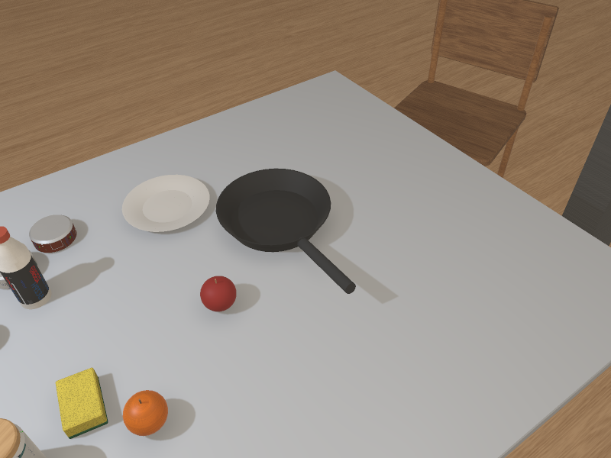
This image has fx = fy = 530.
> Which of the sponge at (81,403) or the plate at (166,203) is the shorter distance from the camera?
the sponge
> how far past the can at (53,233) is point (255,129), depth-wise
317 mm
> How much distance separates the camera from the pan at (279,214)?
1142 mm
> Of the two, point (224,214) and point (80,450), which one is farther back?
point (224,214)
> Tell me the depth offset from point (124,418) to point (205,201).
384 mm
